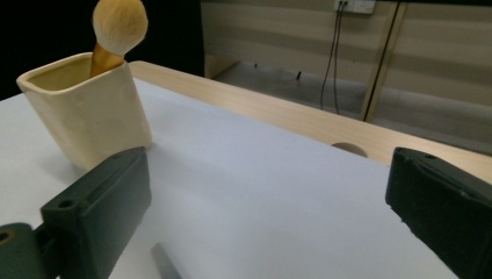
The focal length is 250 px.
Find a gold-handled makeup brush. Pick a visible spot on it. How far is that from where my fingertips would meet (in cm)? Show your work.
Where the fingertips would meet: pixel (265, 153), depth ≈ 11.2 cm
Gold-handled makeup brush: pixel (120, 22), depth ≈ 21.6 cm
Forward = object depth - fingertip depth = 21.6 - 11.2 = 10.4 cm
Right of the fingertips ≈ -11.7 cm
Down from the fingertips ≈ -10.7 cm
Total distance = √(forward² + right² + down²) = √(10.4² + (-11.7)² + (-10.7)²) = 19.0 cm
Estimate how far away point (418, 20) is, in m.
1.046
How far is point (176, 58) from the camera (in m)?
1.191
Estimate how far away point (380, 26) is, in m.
1.120
